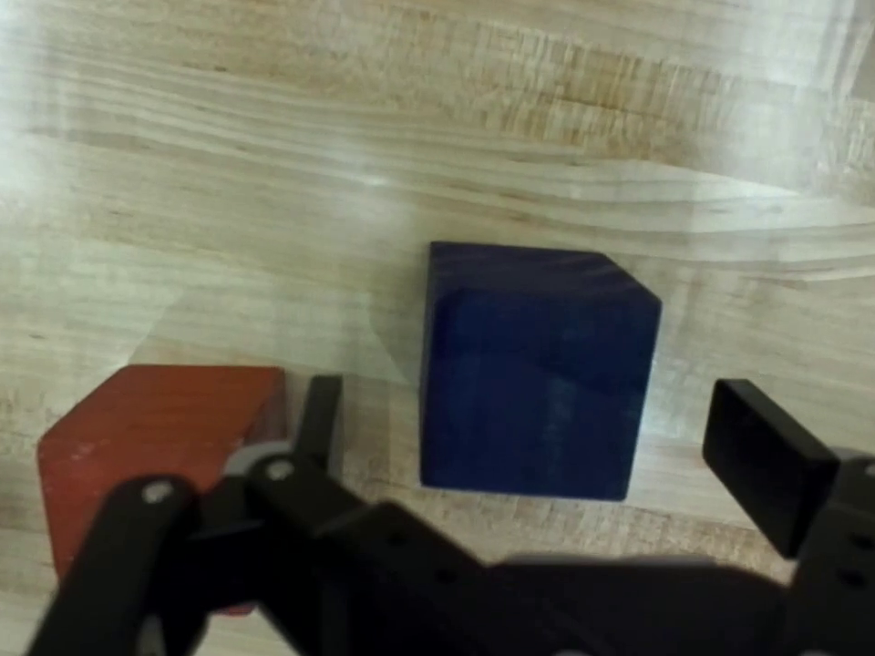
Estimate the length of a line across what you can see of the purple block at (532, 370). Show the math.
Physical size ≈ 5.0 cm
Opposite edges: (424, 363), (648, 379)
Size in the image = √((648 - 424)² + (379 - 363)²) = 225 px
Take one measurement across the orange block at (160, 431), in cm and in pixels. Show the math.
Physical size ≈ 6.7 cm
Opposite edges: (45, 500), (267, 368)
Size in the image = √((267 - 45)² + (500 - 368)²) = 258 px
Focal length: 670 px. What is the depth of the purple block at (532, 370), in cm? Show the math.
Depth = focal length × physical size / size in the image = 670 × 5.0 / 225 = 14.9 cm
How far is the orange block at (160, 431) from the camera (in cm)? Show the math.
Depth = focal length × physical size / size in the image = 670 × 6.7 / 258 = 17.4 cm
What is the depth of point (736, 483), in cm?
14.7
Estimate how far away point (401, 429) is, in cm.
21.0
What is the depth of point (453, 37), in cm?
17.3
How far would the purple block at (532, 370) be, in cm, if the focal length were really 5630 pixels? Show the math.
Depth = focal length × physical size / size in the image = 5630 × 5.0 / 225 = 125.1 cm
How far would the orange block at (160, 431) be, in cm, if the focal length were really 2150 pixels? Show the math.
Depth = focal length × physical size / size in the image = 2150 × 6.7 / 258 = 55.8 cm
